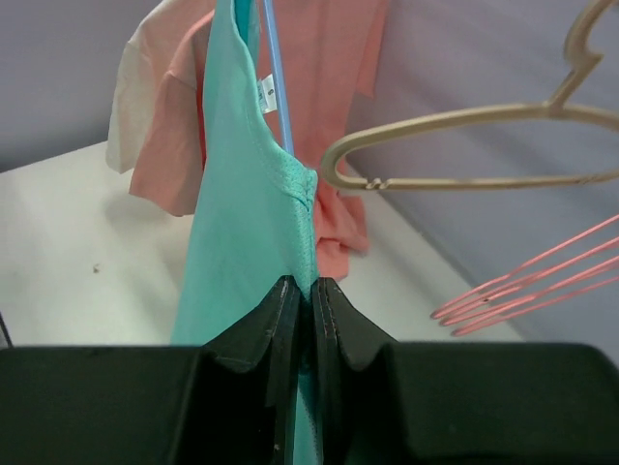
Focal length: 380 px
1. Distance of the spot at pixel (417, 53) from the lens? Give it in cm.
66.6 cm.
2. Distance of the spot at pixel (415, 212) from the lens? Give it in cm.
82.8 cm.
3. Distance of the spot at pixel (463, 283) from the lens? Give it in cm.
75.2 cm.
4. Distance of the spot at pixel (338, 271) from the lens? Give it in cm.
70.1 cm.
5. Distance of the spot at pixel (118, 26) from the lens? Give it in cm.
69.5 cm.
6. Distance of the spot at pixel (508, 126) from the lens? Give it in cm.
59.4 cm.
